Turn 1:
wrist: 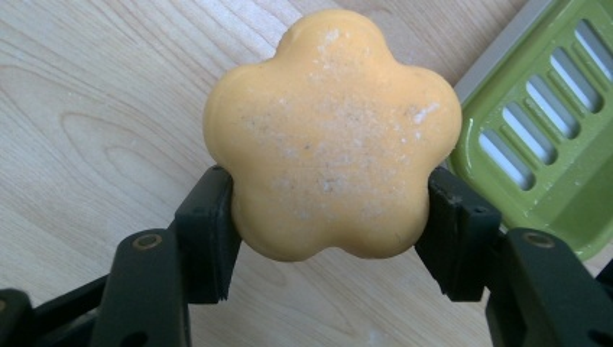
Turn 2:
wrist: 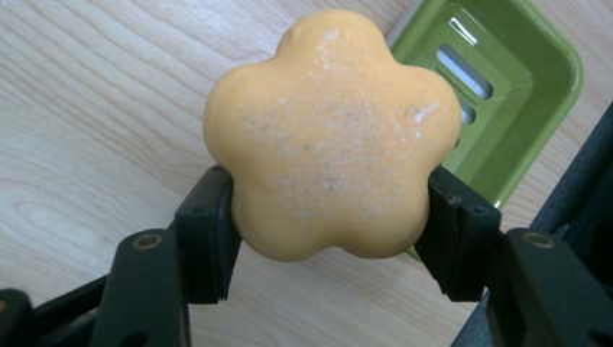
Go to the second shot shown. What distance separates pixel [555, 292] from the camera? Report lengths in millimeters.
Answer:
52 mm
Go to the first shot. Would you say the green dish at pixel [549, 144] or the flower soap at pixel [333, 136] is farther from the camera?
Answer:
the green dish
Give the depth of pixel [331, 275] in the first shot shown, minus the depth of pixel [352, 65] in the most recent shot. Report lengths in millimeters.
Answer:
93 mm
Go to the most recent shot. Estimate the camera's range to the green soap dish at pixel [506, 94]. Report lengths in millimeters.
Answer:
179 mm
